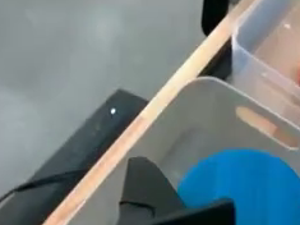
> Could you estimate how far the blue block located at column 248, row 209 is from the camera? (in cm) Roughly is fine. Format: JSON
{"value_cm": 9}
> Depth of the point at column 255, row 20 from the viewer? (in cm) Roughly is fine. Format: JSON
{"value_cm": 40}
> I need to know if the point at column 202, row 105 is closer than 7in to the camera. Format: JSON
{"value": false}
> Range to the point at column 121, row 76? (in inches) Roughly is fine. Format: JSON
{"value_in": 58}
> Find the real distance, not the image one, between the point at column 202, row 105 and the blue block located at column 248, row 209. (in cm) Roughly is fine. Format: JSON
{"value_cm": 26}
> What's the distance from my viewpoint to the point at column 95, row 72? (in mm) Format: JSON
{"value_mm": 1495}
